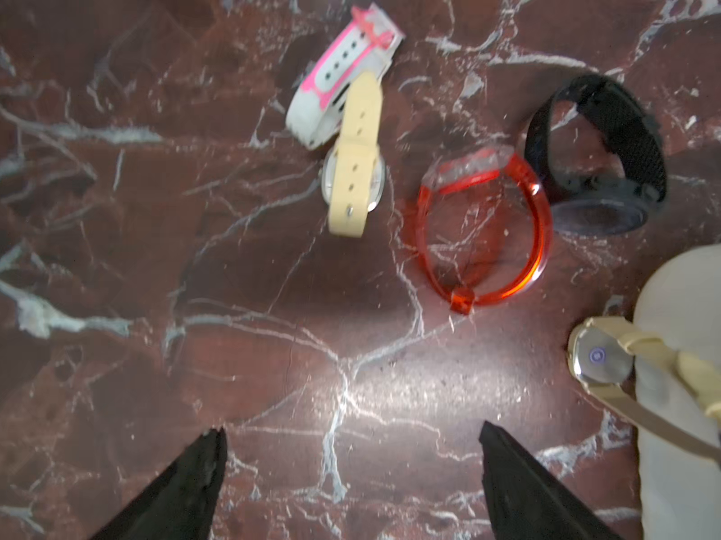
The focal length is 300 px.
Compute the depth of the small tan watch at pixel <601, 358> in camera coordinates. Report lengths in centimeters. 17.6
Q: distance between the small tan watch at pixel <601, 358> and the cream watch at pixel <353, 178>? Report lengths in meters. 0.173
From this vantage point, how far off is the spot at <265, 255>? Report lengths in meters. 0.174
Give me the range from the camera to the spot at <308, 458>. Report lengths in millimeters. 183
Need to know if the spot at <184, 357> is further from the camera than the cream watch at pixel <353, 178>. yes
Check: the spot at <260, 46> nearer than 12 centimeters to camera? no
